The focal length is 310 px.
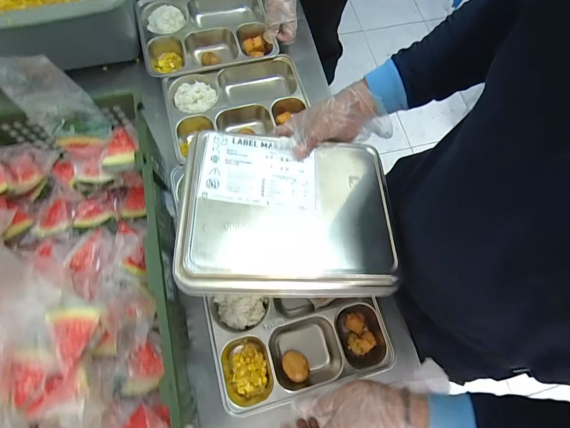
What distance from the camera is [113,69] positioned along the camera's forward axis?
68.9 cm

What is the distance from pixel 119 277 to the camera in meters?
0.440

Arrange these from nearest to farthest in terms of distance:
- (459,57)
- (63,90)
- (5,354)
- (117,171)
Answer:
(5,354) < (459,57) < (63,90) < (117,171)

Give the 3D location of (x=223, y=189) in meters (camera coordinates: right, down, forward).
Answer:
(-0.078, -0.031, 0.388)

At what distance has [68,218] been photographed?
0.494 m

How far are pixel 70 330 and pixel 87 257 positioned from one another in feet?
0.453

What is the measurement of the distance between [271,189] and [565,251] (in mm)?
292

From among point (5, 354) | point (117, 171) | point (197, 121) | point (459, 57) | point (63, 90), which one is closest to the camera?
point (5, 354)

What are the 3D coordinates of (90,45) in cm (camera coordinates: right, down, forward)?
(-38.5, -33.3, 61.5)

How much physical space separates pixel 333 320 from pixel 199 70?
0.560 meters

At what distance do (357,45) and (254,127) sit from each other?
1457mm

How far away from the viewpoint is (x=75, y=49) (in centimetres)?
61.5

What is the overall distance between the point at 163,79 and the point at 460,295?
64.7 centimetres

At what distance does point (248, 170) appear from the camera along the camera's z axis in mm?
411

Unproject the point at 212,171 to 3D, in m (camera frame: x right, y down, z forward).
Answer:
(-0.093, -0.054, 0.397)

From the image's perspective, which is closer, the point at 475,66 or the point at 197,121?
the point at 475,66

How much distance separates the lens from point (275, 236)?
0.378 m

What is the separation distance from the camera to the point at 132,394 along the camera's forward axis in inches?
17.67

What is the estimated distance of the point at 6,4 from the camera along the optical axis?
0.653 metres

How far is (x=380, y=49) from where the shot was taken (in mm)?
1807

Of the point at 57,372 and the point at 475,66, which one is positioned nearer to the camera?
the point at 57,372

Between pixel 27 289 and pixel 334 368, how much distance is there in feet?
1.419
